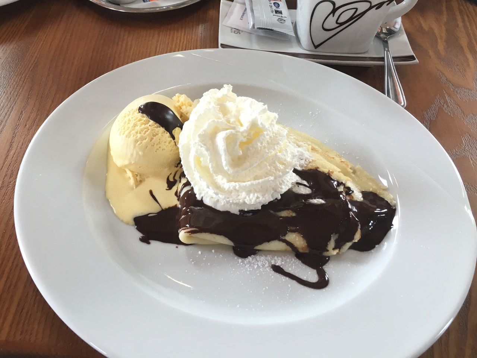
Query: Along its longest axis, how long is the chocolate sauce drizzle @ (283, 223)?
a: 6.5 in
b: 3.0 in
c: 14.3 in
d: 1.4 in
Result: a
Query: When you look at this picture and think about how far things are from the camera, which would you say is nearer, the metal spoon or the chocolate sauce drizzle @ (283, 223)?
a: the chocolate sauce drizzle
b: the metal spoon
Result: a
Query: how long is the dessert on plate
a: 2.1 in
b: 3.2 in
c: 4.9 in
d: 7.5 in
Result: d
